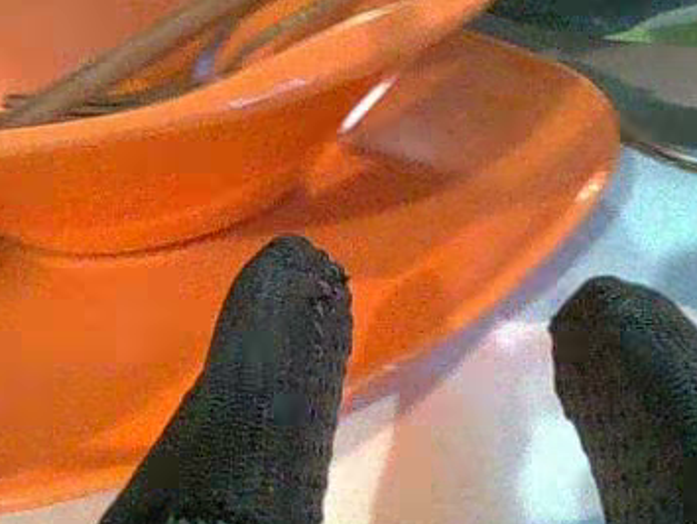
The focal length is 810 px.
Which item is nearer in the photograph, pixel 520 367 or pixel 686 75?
pixel 520 367

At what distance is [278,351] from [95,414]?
8.5cm

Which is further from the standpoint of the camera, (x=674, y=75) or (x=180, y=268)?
(x=674, y=75)

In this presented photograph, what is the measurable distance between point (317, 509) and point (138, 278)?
11.2cm

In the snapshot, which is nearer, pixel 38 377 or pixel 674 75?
pixel 38 377

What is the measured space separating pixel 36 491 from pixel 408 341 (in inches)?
2.81

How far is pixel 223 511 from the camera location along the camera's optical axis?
62 mm

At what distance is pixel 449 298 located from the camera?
0.165 m

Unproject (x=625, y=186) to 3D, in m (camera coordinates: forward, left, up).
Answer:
(0.212, -0.075, 0.020)

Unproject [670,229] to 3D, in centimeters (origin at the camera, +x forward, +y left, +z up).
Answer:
(19.8, -8.2, 0.8)

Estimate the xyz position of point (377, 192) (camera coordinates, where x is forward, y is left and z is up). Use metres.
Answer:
(0.202, -0.007, 0.018)

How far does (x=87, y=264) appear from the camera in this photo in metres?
0.183

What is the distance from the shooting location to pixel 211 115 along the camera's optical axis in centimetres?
9.9

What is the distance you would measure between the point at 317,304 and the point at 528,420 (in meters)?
0.081

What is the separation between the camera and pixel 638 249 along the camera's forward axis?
0.193 m

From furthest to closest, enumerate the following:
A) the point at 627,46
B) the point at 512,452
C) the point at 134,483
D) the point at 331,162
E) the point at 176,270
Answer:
the point at 627,46 > the point at 331,162 > the point at 176,270 > the point at 512,452 > the point at 134,483

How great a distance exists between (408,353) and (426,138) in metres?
0.080

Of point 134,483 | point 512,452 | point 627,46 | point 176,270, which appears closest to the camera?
point 134,483

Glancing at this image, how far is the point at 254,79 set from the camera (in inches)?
3.99

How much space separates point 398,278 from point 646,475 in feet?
0.341

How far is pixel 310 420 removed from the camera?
76 millimetres

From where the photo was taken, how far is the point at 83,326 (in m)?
0.169

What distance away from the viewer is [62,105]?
0.572ft
